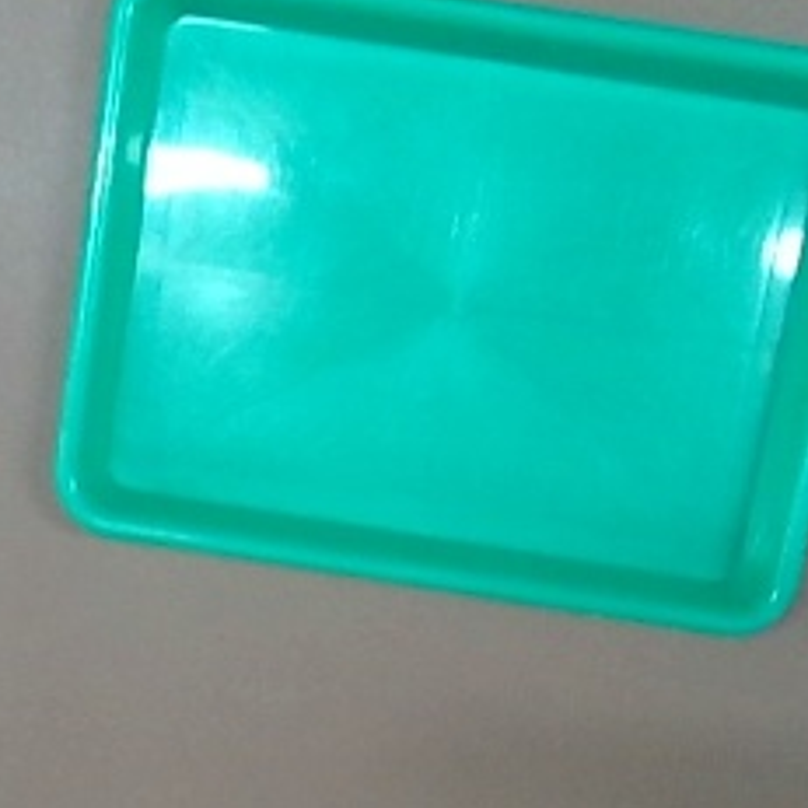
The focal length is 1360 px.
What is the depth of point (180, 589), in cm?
64.2
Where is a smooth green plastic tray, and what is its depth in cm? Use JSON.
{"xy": [470, 295], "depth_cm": 61.3}
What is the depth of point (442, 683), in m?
0.644
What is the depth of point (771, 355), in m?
0.612
